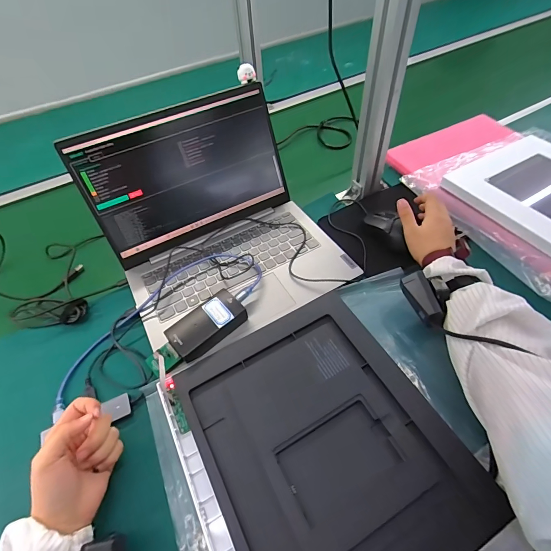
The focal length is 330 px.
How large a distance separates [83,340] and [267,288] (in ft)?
0.912

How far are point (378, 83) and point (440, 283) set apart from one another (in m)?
0.304

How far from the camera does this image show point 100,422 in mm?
348

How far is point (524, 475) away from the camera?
244mm

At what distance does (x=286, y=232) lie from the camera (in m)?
0.583

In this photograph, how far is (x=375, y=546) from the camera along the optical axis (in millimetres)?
311

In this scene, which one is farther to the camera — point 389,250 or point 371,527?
point 389,250

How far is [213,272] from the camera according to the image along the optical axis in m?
0.535

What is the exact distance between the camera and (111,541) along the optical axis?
291 millimetres

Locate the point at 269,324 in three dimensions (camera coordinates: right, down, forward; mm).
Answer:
(-9, 70, 468)

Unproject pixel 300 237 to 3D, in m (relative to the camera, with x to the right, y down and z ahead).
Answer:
(0.043, -0.065, 0.570)

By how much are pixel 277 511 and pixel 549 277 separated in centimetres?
46.7

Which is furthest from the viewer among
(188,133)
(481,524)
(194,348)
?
(188,133)

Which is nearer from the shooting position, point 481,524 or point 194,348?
point 481,524

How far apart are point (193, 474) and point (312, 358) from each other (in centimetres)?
18.6

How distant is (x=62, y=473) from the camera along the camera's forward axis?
0.306 meters

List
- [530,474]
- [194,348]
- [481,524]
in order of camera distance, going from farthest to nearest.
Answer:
[194,348] > [481,524] > [530,474]

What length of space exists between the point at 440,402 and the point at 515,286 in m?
0.228

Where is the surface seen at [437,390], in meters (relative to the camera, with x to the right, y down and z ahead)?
(0.198, 0.141, 0.402)

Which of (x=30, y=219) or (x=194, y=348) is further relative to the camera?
(x=30, y=219)

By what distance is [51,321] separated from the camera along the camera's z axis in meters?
0.493

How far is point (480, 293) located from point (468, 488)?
198mm

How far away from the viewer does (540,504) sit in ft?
0.737
